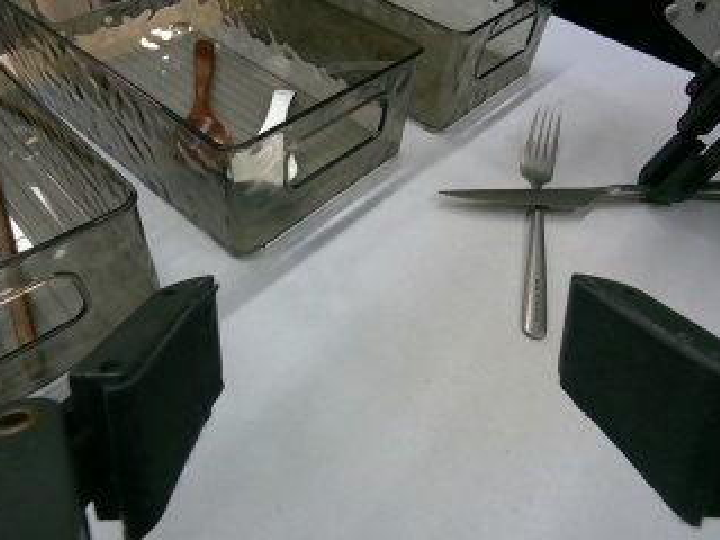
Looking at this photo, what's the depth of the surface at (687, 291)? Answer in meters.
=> 0.29 metres
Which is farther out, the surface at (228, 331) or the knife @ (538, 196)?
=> The knife @ (538, 196)
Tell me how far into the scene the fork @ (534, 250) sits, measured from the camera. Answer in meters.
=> 0.30 metres
